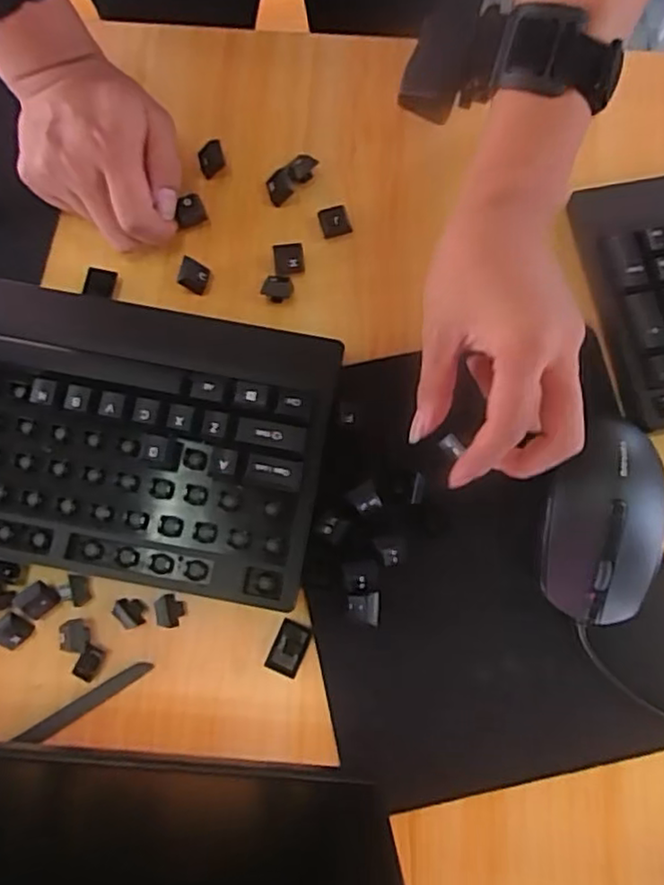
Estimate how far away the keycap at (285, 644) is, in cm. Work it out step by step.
Edges: (301, 623), (278, 673)
Actual size: about 2.9 cm
Apparent size = sqrt((301 - 278)^2 + (673 - 623)^2) = 55 px
Focal length: about 660 px
Depth = focal length * actual size / apparent size = 660 * 2.9 / 55 = 34.8 cm
